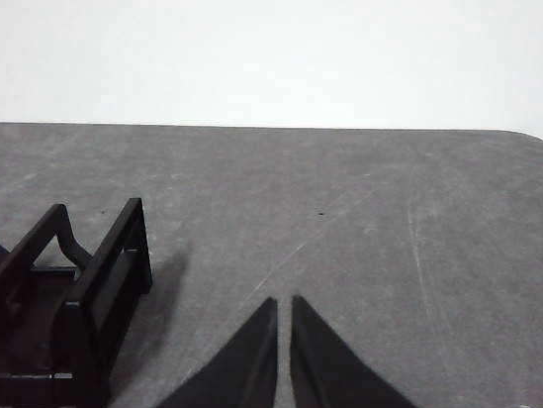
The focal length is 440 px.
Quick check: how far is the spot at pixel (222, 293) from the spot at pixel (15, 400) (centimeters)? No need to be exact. 15
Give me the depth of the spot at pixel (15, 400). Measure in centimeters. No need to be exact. 26
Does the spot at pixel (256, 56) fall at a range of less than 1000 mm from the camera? yes
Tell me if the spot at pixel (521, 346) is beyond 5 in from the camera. yes
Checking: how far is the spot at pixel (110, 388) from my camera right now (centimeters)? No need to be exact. 27
